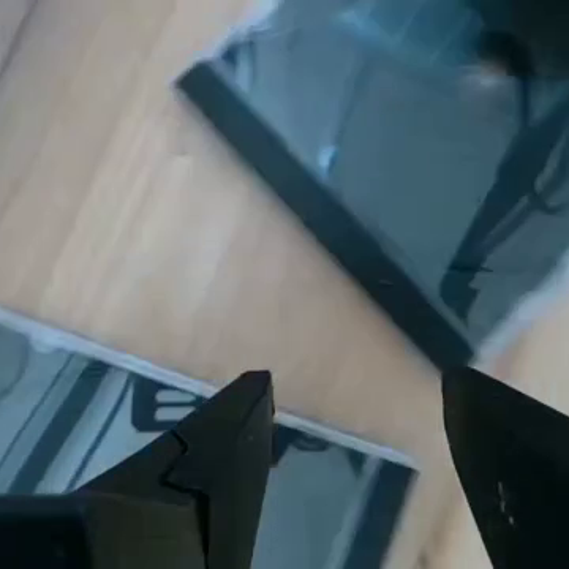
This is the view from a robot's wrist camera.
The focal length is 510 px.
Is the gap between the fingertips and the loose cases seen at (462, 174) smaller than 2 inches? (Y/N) N
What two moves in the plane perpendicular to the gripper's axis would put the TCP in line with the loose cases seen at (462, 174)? right by 1.5 inches, then up by 1.4 inches
